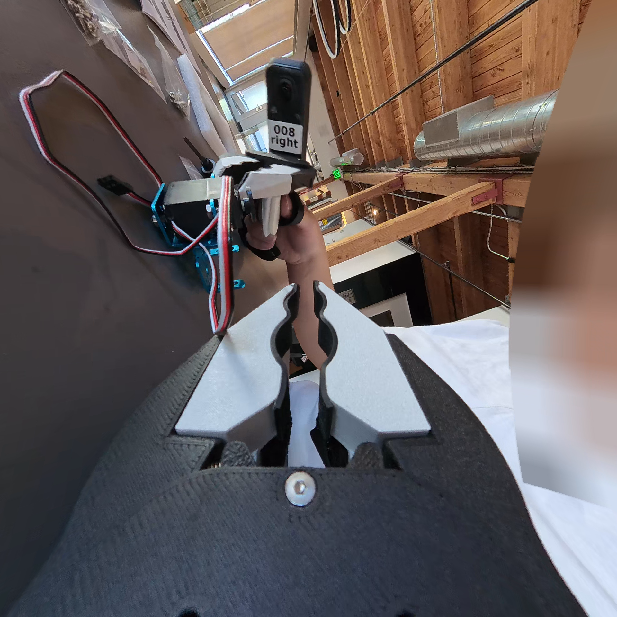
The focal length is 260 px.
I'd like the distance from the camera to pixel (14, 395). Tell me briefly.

About 6.6cm from the camera.

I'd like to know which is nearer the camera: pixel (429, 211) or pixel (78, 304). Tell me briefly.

Pixel (78, 304) sits closer.

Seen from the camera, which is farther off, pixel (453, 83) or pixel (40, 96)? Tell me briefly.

I think pixel (453, 83).

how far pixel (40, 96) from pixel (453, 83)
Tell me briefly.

Looks like 419.6cm.

